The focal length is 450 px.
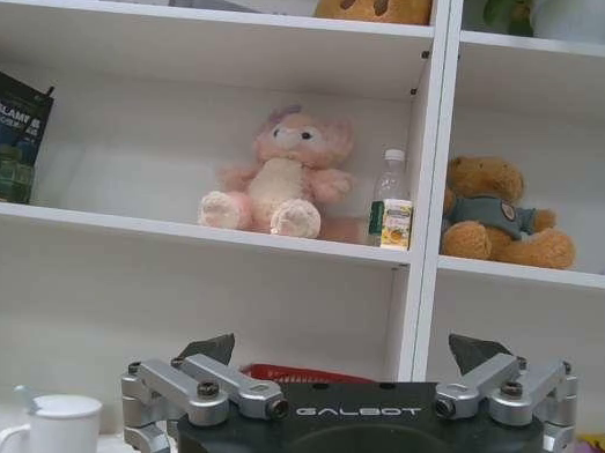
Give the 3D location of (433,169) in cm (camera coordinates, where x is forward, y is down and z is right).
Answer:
(66.1, -8.4, 19.3)

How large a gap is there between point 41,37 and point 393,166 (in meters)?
0.696

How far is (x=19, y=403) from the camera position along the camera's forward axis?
83.2 cm

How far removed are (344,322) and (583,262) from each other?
0.478 metres

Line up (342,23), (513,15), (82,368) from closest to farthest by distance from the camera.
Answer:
(342,23) → (513,15) → (82,368)

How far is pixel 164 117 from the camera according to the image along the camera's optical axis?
96.3 cm

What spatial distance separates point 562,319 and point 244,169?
0.666 m

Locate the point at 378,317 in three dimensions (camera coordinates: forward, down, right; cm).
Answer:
(87.2, 17.7, 14.9)

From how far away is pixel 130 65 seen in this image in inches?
36.45

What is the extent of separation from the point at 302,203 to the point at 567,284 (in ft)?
1.336

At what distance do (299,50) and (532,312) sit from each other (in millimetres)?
649

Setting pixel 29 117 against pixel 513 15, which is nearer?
pixel 513 15

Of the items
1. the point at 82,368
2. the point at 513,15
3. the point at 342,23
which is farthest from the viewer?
the point at 82,368

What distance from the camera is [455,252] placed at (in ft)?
2.170

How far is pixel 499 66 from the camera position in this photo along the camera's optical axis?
731 millimetres

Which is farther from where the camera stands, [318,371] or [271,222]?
[318,371]

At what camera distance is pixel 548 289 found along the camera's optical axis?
2.769ft

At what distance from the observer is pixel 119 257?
0.936 meters

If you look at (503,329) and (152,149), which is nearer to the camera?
(503,329)

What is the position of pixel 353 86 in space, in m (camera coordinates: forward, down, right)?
(0.881, -0.272, 0.099)

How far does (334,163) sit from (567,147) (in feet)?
1.541

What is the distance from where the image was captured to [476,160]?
819 millimetres

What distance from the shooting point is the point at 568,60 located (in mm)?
682
